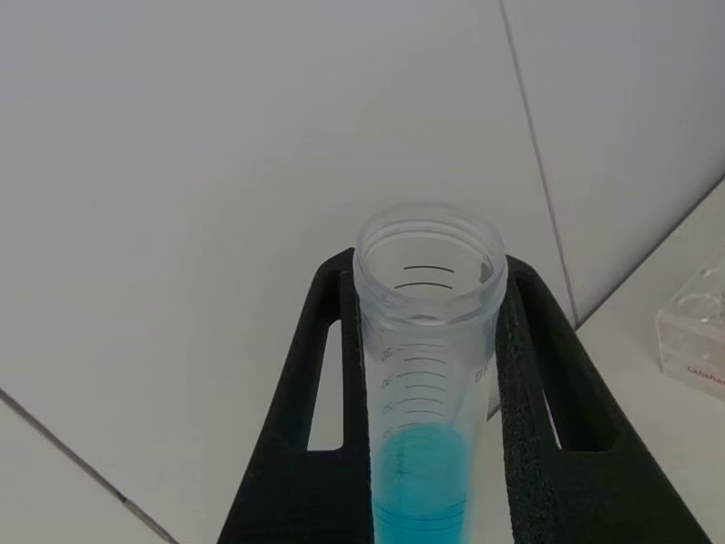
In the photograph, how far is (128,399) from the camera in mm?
339

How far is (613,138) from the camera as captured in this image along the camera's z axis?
1.742ft

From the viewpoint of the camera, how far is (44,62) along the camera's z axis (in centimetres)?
27.2

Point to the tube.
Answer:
[429, 346]

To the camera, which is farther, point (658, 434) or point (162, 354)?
point (658, 434)

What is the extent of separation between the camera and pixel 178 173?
32.4cm

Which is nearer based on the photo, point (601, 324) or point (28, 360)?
point (28, 360)

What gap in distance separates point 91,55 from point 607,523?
29.9 centimetres

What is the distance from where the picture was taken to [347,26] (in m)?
0.359

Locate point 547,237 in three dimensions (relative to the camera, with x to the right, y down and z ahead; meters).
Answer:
(0.166, -0.031, 0.524)

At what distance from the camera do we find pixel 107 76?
0.291 metres

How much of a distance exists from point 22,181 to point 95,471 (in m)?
0.169

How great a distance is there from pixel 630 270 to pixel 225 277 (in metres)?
0.454

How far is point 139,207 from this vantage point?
1.036 ft

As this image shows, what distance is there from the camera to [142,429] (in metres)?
0.349

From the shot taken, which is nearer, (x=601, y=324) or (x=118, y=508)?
(x=118, y=508)

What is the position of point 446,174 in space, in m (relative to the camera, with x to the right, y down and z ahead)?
(0.063, -0.072, 0.436)

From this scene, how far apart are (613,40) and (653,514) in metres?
0.506
